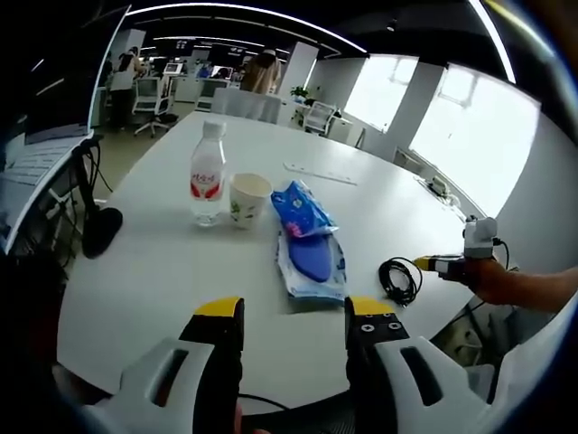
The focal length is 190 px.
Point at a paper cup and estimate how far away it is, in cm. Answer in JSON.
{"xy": [247, 194], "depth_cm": 28.1}
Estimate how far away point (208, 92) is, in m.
2.118
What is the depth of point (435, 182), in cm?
138.5
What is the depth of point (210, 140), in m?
0.225
